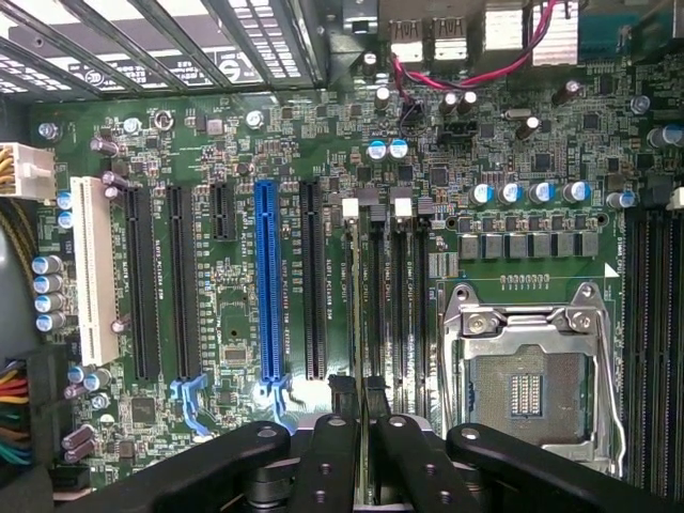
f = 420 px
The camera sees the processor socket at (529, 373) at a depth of 19.0 centimetres.
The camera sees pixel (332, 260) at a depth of 19.5 centimetres.
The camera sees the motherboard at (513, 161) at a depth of 18.8 centimetres.
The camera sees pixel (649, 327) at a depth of 18.7 centimetres.
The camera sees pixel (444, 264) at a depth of 19.2 centimetres.
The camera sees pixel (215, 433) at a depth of 20.3 centimetres.
